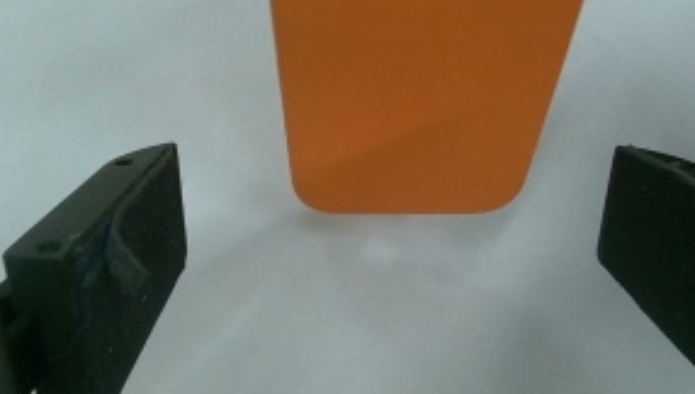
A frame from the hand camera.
Between the surface at x=147, y=373 and the surface at x=368, y=302, which is at greater depth?
A) the surface at x=147, y=373
B) the surface at x=368, y=302
B) the surface at x=368, y=302
Between the surface at x=494, y=171 and the surface at x=564, y=71, which is at greater depth?
A) the surface at x=564, y=71
B) the surface at x=494, y=171
A) the surface at x=564, y=71
Between the surface at x=501, y=54 and the surface at x=117, y=319, which is at greater depth?
A) the surface at x=501, y=54
B) the surface at x=117, y=319
A) the surface at x=501, y=54
I want to know how far the surface at x=360, y=261 is from the camera.
A) 19.5 cm
B) 35.2 cm
A) 19.5 cm
